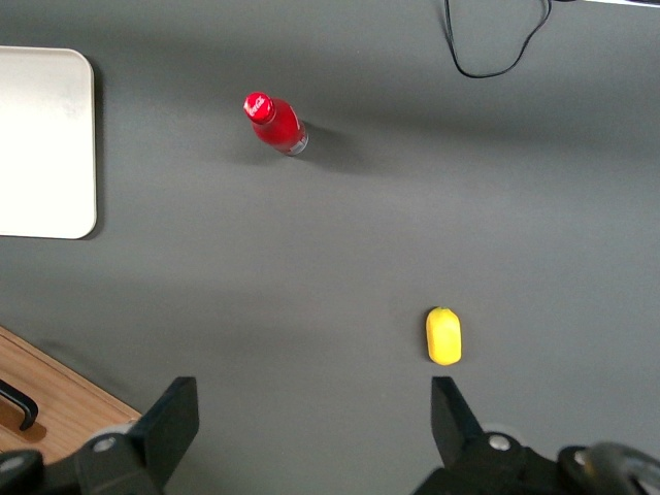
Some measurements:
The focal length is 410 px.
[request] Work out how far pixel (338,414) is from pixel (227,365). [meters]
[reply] roughly 0.183 m
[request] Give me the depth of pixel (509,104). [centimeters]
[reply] 55.3 cm.
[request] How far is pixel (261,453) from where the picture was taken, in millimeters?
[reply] It's about 632 mm away.
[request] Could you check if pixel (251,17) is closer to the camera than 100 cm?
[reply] yep
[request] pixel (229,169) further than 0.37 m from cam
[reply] yep
